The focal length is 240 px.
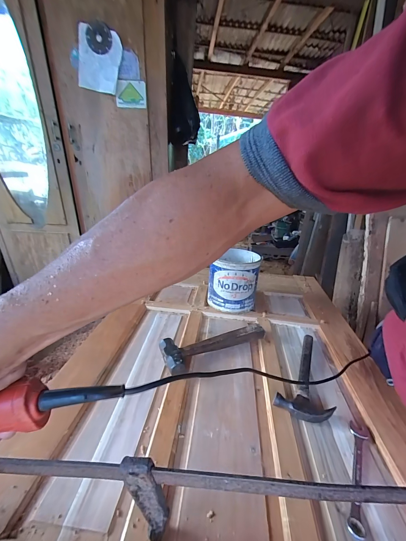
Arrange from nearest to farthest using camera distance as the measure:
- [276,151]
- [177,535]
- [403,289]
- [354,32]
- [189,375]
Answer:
1. [276,151]
2. [189,375]
3. [177,535]
4. [403,289]
5. [354,32]

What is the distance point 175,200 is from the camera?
165mm

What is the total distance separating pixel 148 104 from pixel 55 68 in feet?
1.502

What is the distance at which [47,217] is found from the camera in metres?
1.328

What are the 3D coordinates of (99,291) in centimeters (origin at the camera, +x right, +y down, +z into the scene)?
(-7.6, 1.5, 17.5)

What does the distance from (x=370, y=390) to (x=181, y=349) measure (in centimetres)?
46.8

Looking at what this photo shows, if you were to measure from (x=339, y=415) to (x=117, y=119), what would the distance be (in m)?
1.419

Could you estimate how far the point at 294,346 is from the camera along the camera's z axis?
70.3 centimetres

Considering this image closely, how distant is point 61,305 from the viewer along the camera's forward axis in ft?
0.558

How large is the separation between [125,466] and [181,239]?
255 millimetres

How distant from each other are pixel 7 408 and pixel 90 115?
4.423 feet

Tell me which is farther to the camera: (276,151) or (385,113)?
(276,151)

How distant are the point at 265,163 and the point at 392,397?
2.214 ft

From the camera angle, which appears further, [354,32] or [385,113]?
[354,32]

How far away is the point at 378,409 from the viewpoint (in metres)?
0.520

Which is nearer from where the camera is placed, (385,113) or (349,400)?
(385,113)

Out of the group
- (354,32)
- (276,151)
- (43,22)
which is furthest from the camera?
(354,32)

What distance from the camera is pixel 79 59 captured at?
110.0 centimetres

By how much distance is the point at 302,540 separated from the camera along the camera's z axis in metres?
0.329

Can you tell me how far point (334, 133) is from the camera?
132mm

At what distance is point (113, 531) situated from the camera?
32.9 cm

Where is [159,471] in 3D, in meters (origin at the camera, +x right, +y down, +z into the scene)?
(-0.048, 0.218, 0.257)

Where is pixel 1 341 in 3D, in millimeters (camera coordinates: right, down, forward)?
(-140, 49, 164)
